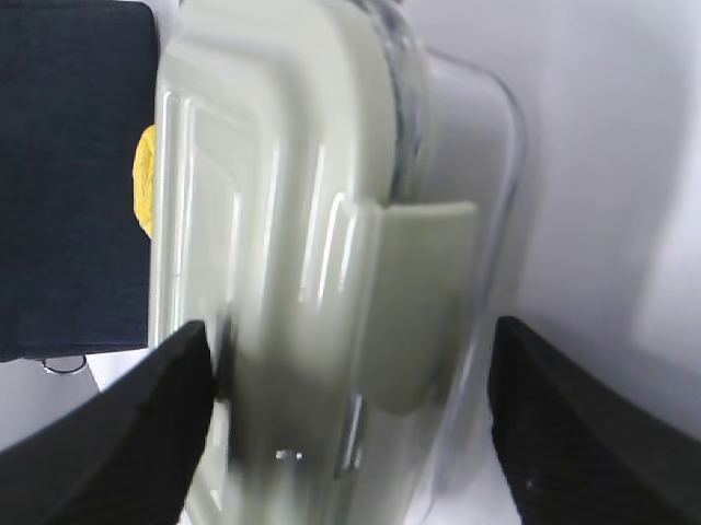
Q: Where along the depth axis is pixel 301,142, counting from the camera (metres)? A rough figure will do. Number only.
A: 0.08
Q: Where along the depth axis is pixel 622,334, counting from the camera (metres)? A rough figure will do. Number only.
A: 0.10
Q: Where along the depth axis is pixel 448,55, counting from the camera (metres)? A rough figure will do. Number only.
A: 0.13
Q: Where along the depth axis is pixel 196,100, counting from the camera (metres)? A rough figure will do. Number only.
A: 0.12
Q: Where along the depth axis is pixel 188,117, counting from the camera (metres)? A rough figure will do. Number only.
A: 0.13
